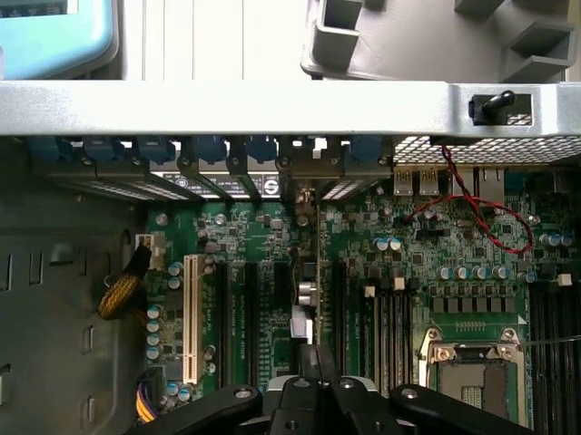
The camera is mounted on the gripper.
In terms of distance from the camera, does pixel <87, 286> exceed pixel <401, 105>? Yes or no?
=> yes
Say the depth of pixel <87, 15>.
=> 242 mm
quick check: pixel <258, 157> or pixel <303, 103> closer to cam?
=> pixel <303, 103>
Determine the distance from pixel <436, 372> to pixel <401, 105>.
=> 215 mm
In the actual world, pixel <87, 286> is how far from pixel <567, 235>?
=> 321 mm
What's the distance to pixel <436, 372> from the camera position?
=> 252 mm
